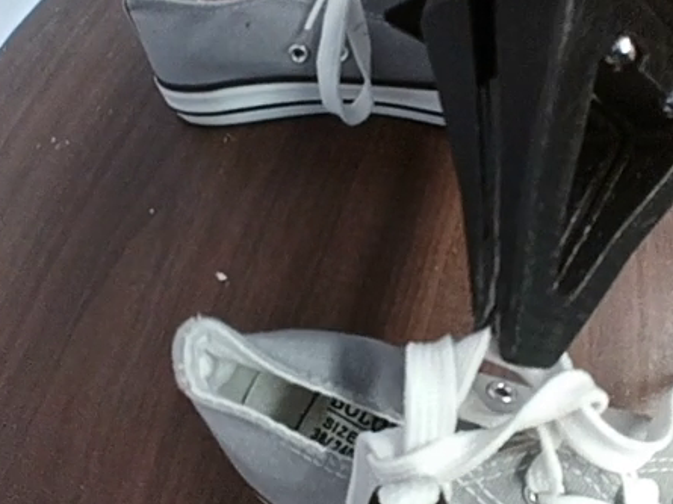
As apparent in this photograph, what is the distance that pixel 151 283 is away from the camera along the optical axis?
0.706ft

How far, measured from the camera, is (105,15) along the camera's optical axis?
1.052 feet

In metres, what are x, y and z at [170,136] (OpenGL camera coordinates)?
(-0.087, 0.059, -0.252)

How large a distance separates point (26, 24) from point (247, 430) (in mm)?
399

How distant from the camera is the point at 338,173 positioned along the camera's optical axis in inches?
8.84

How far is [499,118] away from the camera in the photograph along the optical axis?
87 millimetres

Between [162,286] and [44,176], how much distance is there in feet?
0.381

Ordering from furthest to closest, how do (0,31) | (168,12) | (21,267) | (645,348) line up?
(0,31), (21,267), (168,12), (645,348)

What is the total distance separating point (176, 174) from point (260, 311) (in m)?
0.086

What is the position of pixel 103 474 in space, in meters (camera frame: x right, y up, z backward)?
(-0.097, -0.089, -0.181)

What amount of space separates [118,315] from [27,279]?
0.213ft

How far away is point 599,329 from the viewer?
175 mm

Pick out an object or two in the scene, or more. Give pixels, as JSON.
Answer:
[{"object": "white laces", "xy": [430, 397]}]

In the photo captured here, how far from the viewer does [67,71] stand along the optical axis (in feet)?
0.976

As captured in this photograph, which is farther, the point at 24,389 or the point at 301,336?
the point at 24,389

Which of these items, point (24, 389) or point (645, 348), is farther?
point (24, 389)

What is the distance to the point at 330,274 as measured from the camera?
0.669 ft

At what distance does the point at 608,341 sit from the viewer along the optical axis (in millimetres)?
172
